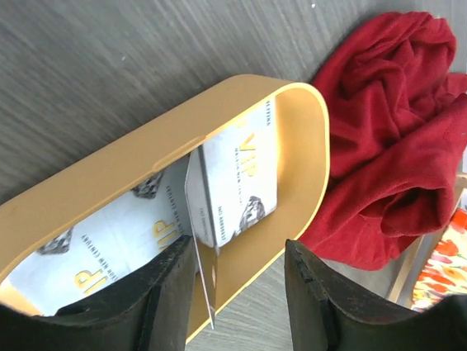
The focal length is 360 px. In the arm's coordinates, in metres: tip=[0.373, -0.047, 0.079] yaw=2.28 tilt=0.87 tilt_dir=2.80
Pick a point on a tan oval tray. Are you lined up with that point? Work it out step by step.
Tan oval tray: pixel (101, 157)
Going straight down, the gripper lands at: (169, 204)
Offset right in the image ≈ -0.029 m
Offset up in the image ≈ 0.033 m
Image right, in the arm's axes = (cos(yaw), sin(yaw)) = (cos(2.28), sin(2.28)) = (-0.651, 0.759)
Image up, in the arm's axes = (-sin(yaw), cos(yaw)) = (-0.759, -0.651)
Move = offset right · image right + offset up · image up = -0.029 · (-0.651, 0.759) + 0.033 · (-0.759, -0.651) = (-0.006, -0.043) m
New position = tip + move = (0.373, -0.047) + (-0.006, -0.043) = (0.367, -0.090) m
Distance to move = √((-0.006)² + (-0.043)²) = 0.043 m
Lined up (within 0.02 m)? 0.043 ≥ 0.02, so no
